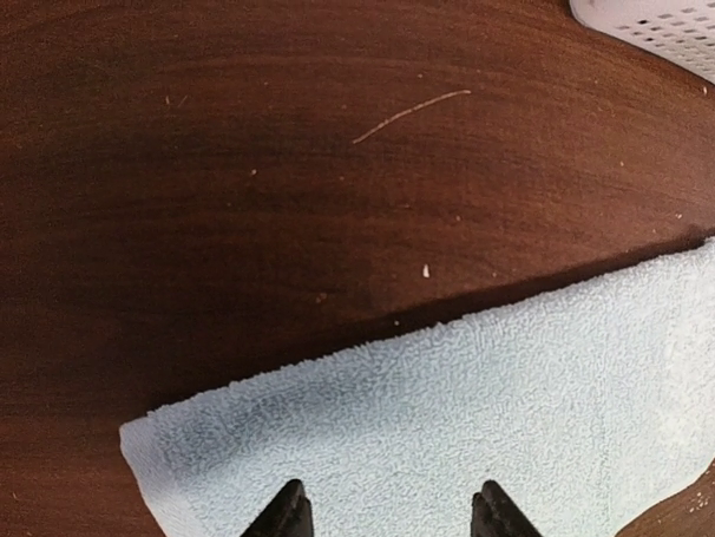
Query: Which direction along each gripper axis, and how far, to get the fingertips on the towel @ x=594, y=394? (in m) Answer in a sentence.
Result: In the gripper frame, the offset from the fingertips to the towel @ x=594, y=394 is 0.093 m right, 0.022 m down and 0.066 m forward.
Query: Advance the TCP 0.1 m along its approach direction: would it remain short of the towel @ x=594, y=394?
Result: No.
